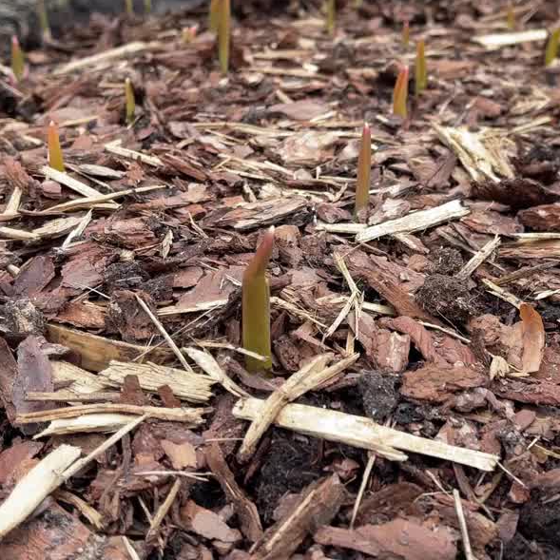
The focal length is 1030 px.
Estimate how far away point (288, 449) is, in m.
0.38
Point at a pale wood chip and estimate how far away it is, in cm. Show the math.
Position in the image: (363, 434)
Edges: (234, 405), (497, 464)
Size in pixels = √((497 − 234)² + (464 − 405)²) = 270 px
Physical size ≈ 9.9 cm
Depth = focal length × physical size ÷ size in pixels = 1030 × 9.9 ÷ 270 = 37.8 cm
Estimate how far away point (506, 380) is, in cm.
41.3
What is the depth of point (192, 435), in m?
0.38
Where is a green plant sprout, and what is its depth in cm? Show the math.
Position in the image: (258, 305)
Edges: (254, 372), (262, 233)
Size in pixels = √((262 − 254)² + (372 − 233)²) = 139 px
Physical size ≈ 5.2 cm
Depth = focal length × physical size ÷ size in pixels = 1030 × 5.2 ÷ 139 = 38.5 cm
